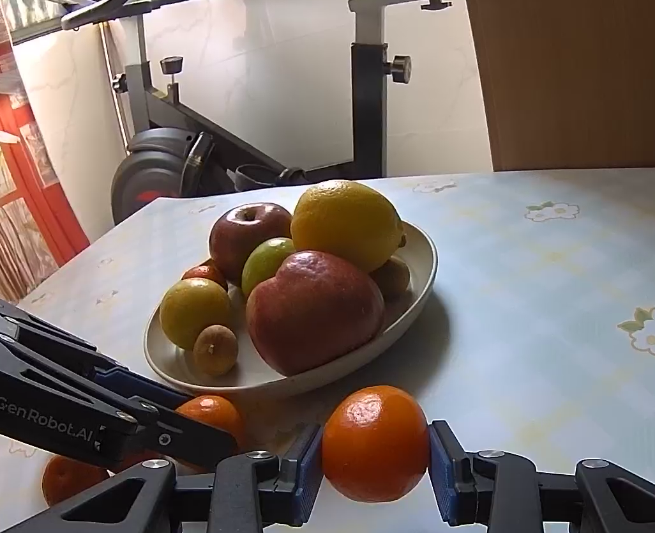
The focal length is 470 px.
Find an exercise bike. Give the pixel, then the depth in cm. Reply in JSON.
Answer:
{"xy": [369, 109], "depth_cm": 86.4}

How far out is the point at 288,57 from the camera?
3.850 ft

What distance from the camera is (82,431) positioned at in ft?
0.430

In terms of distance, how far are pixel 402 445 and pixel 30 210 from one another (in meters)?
0.992

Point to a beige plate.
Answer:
(421,284)

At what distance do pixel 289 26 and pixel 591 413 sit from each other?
1193mm

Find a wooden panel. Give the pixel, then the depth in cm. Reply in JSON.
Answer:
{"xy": [602, 16], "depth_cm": 36.8}

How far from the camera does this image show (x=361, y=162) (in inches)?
36.43

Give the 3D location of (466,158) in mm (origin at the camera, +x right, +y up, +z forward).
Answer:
(338, 273, 1131)

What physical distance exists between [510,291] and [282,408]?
0.152 m

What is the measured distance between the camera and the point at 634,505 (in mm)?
65

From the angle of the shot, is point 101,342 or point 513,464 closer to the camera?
point 513,464

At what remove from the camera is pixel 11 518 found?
0.706 feet

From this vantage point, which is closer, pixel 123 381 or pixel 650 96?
pixel 123 381

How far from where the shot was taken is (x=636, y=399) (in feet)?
0.580

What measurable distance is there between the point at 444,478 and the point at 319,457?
38 millimetres

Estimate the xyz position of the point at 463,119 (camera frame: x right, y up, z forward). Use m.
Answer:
(0.318, 0.361, 1.086)

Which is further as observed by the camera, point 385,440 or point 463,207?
point 463,207

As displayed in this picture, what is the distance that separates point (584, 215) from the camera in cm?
33.7

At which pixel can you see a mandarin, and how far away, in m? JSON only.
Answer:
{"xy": [210, 415], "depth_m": 0.209}

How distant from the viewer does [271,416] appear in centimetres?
24.0
